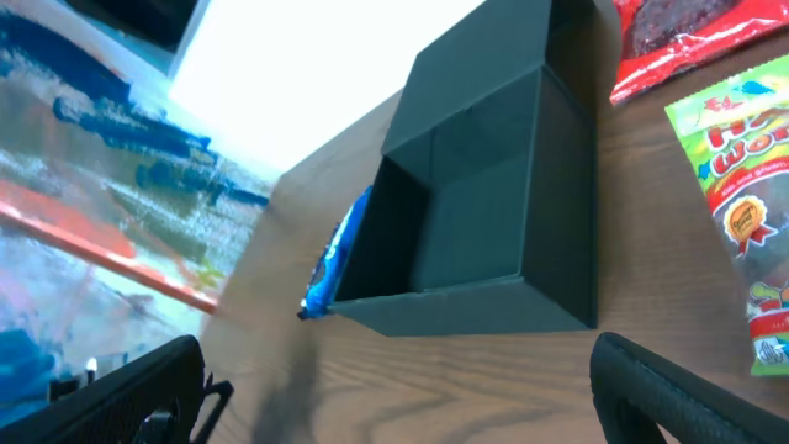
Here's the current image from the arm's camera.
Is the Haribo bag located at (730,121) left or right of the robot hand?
right

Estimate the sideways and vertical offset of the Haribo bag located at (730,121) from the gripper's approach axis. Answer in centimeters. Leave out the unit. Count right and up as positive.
[20.3, 2.6]

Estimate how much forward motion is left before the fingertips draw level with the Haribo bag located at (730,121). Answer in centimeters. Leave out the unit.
17.1

